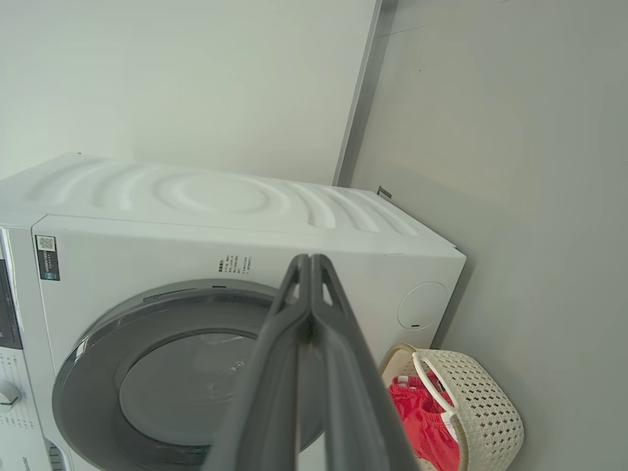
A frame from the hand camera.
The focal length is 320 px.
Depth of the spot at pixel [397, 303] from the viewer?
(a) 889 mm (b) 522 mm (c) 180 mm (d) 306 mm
b
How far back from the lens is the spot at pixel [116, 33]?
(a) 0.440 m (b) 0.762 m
b
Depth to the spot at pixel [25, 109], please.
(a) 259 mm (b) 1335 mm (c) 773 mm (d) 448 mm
c
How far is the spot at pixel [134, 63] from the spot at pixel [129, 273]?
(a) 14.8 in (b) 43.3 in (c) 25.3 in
c
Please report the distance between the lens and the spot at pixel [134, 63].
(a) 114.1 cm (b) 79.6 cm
b
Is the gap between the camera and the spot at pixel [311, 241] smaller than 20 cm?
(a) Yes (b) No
b
